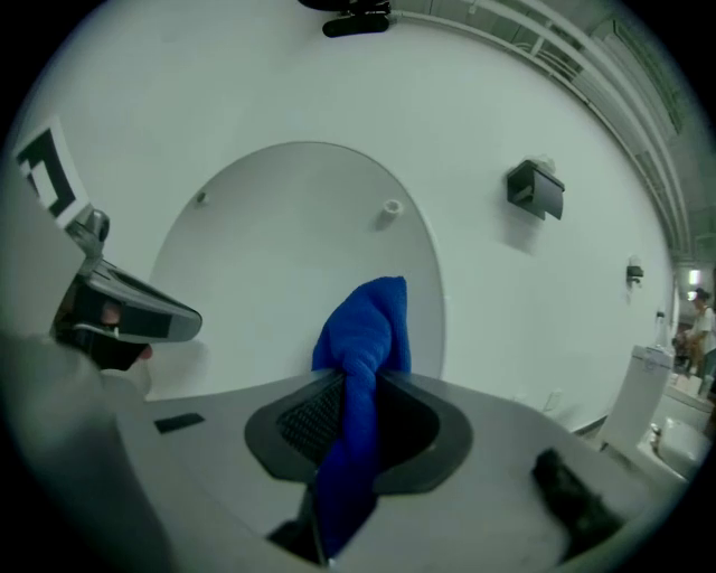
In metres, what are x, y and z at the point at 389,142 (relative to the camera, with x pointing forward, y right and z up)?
(0.409, 0.086, 0.426)

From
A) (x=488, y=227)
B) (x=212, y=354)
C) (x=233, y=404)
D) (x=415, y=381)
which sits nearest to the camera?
(x=233, y=404)

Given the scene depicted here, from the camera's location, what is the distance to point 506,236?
390 mm

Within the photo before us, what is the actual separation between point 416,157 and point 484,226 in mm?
277

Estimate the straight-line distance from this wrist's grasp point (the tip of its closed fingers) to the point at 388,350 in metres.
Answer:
0.027

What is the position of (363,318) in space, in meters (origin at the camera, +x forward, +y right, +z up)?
(0.111, 0.001, -0.022)

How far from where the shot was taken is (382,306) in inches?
4.50

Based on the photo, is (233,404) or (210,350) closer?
(233,404)

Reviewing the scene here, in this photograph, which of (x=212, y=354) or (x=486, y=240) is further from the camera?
(x=486, y=240)

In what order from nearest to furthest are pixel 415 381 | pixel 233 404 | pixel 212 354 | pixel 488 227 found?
pixel 233 404 < pixel 415 381 < pixel 212 354 < pixel 488 227

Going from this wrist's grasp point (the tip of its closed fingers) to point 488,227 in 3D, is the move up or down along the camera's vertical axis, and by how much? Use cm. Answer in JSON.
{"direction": "up", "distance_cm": 21.7}

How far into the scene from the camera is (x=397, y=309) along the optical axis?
11.3 centimetres

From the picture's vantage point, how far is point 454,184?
0.399 m

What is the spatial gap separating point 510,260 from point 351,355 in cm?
53.9

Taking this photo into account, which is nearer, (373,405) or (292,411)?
(292,411)

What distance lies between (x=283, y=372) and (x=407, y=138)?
2.074 ft

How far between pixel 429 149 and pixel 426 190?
0.481ft

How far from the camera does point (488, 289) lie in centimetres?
40.2

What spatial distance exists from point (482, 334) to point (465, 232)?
0.287 meters

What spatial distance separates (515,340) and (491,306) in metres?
0.152

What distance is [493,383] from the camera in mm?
404

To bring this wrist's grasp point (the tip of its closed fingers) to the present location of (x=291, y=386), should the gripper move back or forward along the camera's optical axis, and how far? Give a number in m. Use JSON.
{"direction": "back", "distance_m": 0.034}

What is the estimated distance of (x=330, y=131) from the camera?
0.421 m

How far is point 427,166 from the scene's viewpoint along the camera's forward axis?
40.3cm

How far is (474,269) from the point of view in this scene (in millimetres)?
404

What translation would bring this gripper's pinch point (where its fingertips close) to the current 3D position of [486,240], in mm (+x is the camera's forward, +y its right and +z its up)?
(291, 354, 181)

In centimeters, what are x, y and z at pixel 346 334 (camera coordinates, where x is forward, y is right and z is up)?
(10.9, -1.0, -3.2)
